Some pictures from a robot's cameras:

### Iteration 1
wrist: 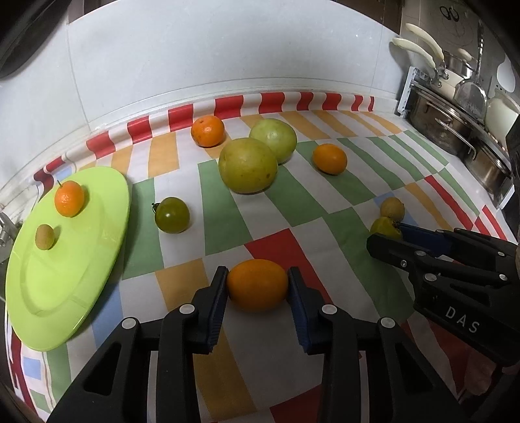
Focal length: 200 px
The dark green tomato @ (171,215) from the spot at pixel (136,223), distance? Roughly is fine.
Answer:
approximately 0.05 m

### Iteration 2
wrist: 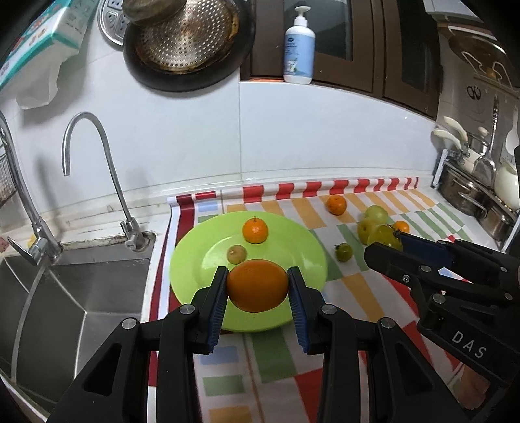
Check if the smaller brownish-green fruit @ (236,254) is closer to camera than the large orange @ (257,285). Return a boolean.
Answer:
false
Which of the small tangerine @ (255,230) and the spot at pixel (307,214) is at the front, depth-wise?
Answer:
the small tangerine @ (255,230)
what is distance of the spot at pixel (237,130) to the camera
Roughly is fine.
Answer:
approximately 0.35 m
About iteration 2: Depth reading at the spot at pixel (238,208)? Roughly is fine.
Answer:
approximately 0.41 m
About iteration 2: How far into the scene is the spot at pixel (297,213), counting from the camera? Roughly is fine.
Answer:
approximately 0.39 m
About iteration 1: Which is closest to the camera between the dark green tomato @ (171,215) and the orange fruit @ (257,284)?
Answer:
the orange fruit
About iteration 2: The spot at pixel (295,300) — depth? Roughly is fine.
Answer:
approximately 0.09 m
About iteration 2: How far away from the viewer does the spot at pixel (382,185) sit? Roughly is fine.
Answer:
approximately 0.48 m
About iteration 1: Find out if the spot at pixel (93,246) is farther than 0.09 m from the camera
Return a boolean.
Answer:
true
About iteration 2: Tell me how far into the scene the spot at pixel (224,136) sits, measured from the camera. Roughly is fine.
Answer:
approximately 0.35 m
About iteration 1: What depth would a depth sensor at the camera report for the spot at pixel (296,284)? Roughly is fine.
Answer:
approximately 0.10 m
